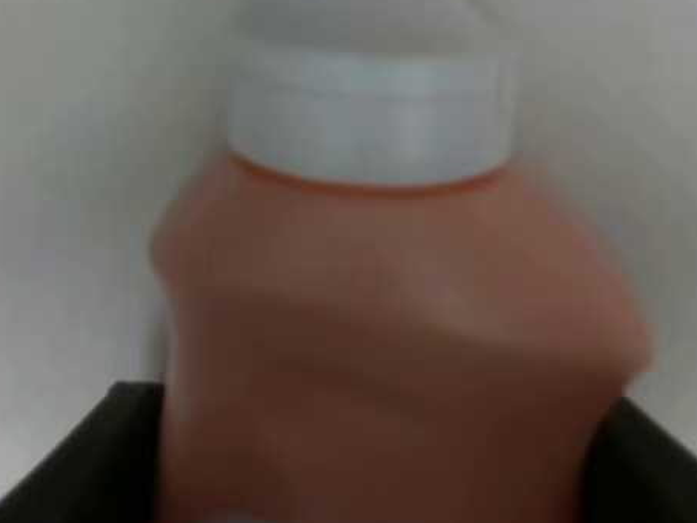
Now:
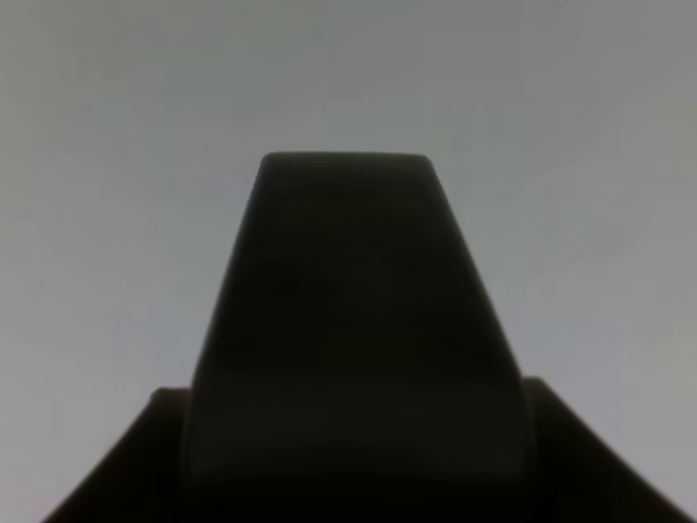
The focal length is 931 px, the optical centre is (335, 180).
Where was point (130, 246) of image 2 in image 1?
out of view
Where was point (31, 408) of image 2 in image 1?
out of view
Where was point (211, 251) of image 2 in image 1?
out of view
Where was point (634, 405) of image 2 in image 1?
out of view
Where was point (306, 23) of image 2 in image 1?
out of view
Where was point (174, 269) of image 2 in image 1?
out of view
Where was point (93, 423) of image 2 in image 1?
out of view
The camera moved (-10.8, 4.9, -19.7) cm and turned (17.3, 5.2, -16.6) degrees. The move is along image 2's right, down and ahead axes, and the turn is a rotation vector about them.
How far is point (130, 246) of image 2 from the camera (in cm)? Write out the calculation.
Match in image 1: out of view, so can't triangulate
Estimated depth ≈ 32.0 cm
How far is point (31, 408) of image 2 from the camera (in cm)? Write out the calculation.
Match in image 1: out of view, so can't triangulate
Estimated depth ≈ 32.1 cm
